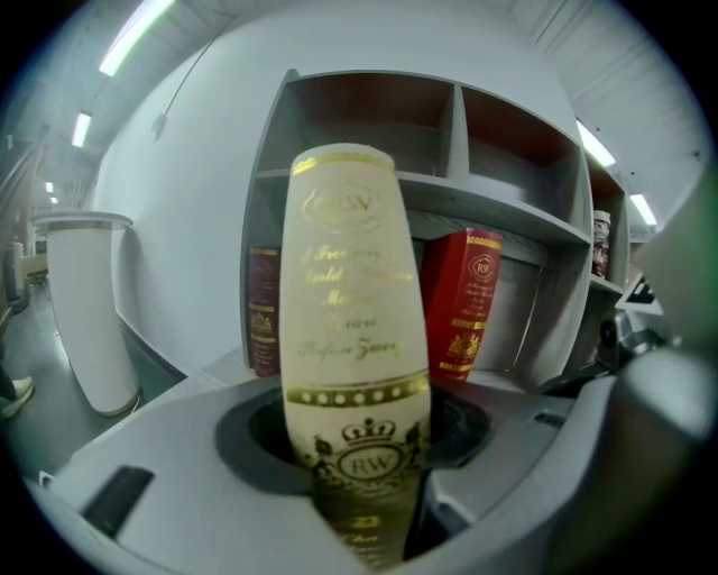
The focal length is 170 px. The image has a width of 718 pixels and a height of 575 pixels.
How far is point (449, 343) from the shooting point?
0.186m

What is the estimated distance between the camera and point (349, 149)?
74 millimetres

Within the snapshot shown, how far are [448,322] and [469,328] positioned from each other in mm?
26

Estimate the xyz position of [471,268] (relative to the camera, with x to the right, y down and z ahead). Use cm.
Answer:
(12.4, -2.1, 16.7)

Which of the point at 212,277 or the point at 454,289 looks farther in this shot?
the point at 212,277

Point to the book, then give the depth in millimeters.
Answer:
[350,327], 57 millimeters

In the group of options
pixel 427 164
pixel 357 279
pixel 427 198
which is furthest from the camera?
pixel 427 164

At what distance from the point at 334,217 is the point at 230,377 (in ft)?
1.065

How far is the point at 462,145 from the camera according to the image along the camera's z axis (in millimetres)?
170

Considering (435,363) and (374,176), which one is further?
(435,363)

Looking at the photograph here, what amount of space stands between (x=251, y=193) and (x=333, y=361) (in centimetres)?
28.0

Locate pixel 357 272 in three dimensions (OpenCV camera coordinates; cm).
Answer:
(-0.1, -0.6, 6.1)

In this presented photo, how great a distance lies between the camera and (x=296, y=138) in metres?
0.271

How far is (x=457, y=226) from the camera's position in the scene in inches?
11.33

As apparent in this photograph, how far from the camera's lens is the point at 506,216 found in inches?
8.17

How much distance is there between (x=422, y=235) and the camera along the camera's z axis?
30.2cm

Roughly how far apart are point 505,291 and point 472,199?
9.75 inches

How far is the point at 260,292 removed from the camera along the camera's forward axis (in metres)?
0.211
